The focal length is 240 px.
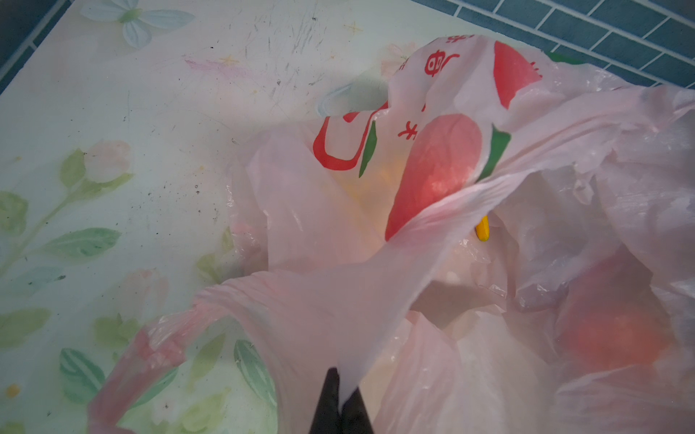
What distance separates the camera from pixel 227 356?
0.206m

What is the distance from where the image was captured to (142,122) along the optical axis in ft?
0.834

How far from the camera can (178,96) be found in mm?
272

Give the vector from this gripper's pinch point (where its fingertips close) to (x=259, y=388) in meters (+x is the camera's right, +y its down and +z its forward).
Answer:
(-0.066, 0.069, 0.109)

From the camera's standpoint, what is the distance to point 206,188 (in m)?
0.247

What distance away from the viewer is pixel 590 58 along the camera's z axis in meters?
0.509

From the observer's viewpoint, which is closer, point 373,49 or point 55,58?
point 55,58

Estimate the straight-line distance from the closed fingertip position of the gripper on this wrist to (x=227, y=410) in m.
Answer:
0.156

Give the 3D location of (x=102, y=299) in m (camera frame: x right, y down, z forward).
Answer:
(-0.195, 0.048, 0.200)

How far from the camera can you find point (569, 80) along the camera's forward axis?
13.0cm

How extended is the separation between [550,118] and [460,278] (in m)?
0.173

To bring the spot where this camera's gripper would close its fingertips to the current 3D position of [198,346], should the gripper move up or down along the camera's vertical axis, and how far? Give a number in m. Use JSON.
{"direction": "down", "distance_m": 0.035}

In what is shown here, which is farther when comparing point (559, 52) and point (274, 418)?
point (559, 52)

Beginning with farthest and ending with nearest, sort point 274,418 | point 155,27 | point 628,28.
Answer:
point 628,28, point 155,27, point 274,418

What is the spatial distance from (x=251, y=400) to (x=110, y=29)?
40.4 centimetres

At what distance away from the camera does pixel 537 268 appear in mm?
235

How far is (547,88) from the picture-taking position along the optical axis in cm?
12.4

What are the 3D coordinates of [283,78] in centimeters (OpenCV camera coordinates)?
(-7.2, -18.8, 31.1)

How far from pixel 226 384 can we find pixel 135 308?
0.097 meters

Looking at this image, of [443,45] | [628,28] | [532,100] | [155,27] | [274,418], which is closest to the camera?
[532,100]

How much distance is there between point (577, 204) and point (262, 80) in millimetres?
342

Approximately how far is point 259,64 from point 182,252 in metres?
0.238

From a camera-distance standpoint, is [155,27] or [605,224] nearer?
[605,224]

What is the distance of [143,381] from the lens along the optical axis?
0.589 feet

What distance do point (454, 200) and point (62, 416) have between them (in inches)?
11.57

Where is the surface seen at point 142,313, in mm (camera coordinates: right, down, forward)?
(-164, 60, 203)

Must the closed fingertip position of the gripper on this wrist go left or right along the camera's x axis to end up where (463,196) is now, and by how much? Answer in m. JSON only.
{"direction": "right", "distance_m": 0.058}
